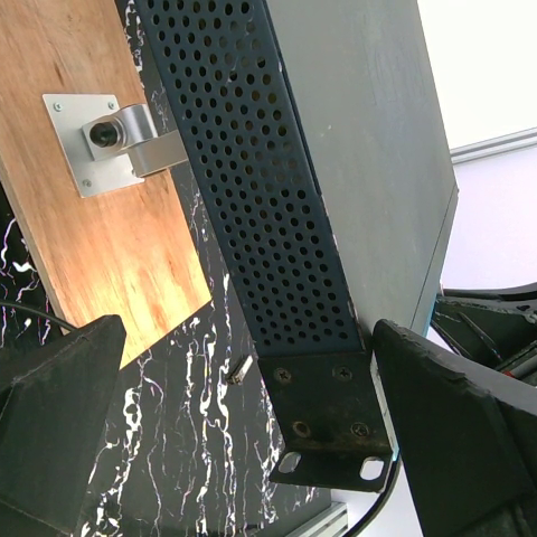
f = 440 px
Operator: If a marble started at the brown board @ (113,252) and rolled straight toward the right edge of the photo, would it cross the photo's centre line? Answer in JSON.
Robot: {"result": "yes"}
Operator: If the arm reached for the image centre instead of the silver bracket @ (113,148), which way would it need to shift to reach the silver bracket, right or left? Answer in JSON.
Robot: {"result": "left"}
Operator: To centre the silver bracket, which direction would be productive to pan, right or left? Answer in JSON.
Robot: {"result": "left"}
